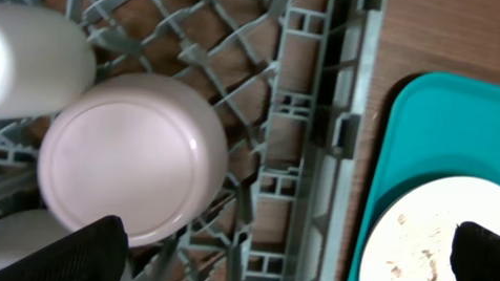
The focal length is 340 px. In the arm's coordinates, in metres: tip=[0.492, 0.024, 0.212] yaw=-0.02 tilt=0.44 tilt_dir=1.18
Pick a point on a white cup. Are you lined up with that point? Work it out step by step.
White cup: pixel (24, 61)
Where the gripper would land: (250, 144)
Error right in the image ≈ -0.120 m
Error up in the image ≈ 0.057 m
Image right, in the arm's axes = (cos(yaw), sin(yaw)) = (cos(-0.02), sin(-0.02)) = (1.000, -0.020)
Image up, in the arm's axes = (-sin(yaw), cos(yaw)) = (0.020, 1.000)
Move = error right * image right + error up * image up = -0.120 * (1.000, -0.020) + 0.057 * (0.020, 1.000) = (-0.119, 0.059) m
Target = tip + move = (0.492, 0.024) + (-0.119, 0.059) = (0.373, 0.083) m
Length of the move = sqrt((-0.119)^2 + 0.059^2) = 0.133 m
Lined up (within 0.02 m)? 0.133 >= 0.02, so no
